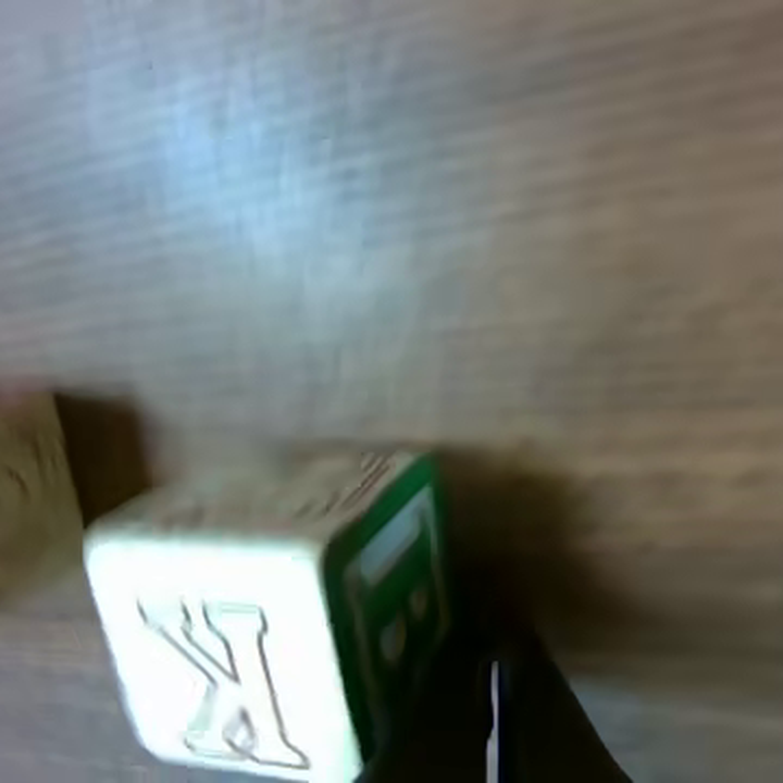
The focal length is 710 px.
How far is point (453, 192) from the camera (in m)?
0.083
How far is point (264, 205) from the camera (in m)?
0.091
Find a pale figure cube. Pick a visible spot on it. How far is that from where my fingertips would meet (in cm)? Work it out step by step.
Where the fingertips would meet: pixel (491, 649), depth ≈ 9.5 cm
Pale figure cube: pixel (266, 568), depth ≈ 7.0 cm
Forward = object depth - fingertip depth = 7.0 - 9.5 = -2.5 cm
Right of the fingertips ≈ -2.2 cm
Down from the fingertips ≈ -1.7 cm
Distance = sqrt(forward^2 + right^2 + down^2) = sqrt((-2.5)^2 + (-2.2)^2 + (-1.7)^2) = 3.7 cm
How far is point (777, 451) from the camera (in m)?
0.080
